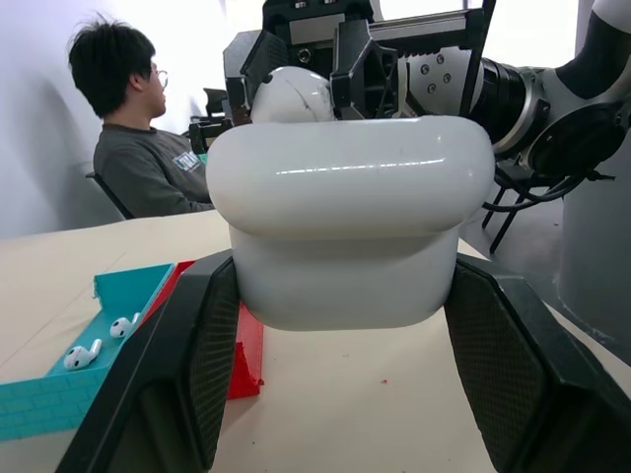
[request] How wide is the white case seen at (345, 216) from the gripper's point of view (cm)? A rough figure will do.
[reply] I'd estimate 5 cm.
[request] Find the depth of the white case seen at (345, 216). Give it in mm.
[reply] Maybe 71 mm.
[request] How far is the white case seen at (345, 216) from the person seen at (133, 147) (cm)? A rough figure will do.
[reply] That's roughly 102 cm.
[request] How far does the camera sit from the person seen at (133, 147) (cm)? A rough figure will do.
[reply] It's about 96 cm away.
